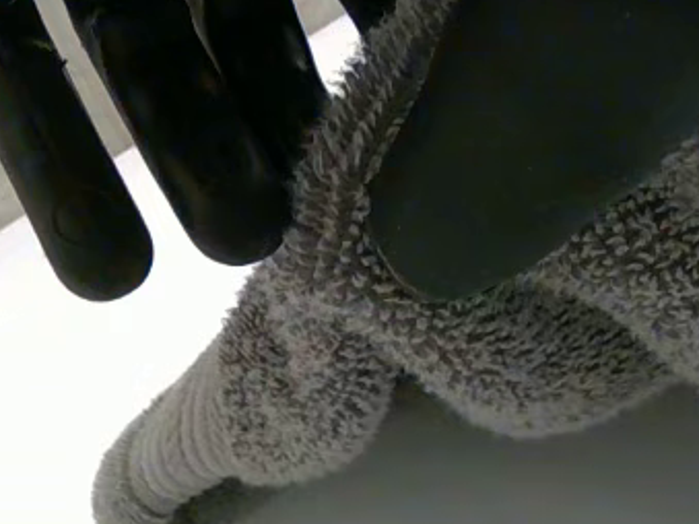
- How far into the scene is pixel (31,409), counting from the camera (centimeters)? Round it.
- About 44 centimeters
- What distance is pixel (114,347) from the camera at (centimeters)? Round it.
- About 46 centimeters
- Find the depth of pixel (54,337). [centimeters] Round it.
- About 50 centimeters
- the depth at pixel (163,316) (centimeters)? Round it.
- About 47 centimeters
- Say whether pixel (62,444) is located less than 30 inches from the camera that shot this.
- Yep
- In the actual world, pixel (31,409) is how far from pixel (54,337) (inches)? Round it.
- About 3 inches
